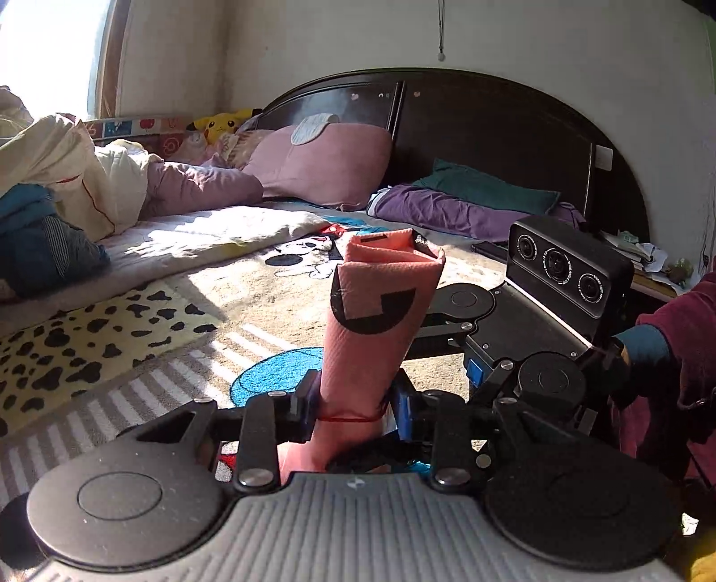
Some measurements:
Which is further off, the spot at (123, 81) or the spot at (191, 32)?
spot at (191, 32)
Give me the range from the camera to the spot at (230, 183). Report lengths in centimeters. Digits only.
92.4
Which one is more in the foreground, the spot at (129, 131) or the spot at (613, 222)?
spot at (613, 222)
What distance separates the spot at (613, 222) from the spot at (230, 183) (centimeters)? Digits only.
130.1
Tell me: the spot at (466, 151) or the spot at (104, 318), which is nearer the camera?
spot at (104, 318)
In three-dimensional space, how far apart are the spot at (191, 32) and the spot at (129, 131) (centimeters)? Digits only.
71.5
